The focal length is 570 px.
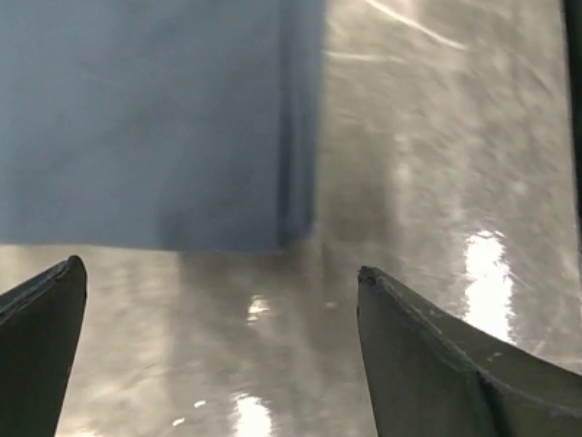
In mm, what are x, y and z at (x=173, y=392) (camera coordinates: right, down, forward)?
(-43, 64, 207)

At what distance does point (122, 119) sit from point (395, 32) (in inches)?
4.03

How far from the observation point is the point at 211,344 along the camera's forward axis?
20.5 centimetres

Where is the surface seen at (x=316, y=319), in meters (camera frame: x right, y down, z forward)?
(0.009, 0.035, 0.201)

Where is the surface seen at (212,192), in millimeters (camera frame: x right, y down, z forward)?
(-28, -9, 205)

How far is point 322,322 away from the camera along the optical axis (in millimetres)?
201

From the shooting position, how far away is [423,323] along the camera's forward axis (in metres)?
0.105

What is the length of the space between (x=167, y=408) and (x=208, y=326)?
3.4 centimetres

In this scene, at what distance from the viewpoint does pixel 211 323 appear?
205 mm

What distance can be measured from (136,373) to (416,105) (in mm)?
138

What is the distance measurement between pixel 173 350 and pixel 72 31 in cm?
12.6

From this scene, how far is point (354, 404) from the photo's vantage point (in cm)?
20.0

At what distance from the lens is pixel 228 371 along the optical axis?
0.204 meters

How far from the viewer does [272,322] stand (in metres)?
0.203

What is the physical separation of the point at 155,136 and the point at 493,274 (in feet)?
0.415

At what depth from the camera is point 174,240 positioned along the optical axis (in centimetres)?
20.6

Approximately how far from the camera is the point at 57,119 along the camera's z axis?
8.32 inches

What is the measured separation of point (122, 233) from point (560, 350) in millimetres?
155
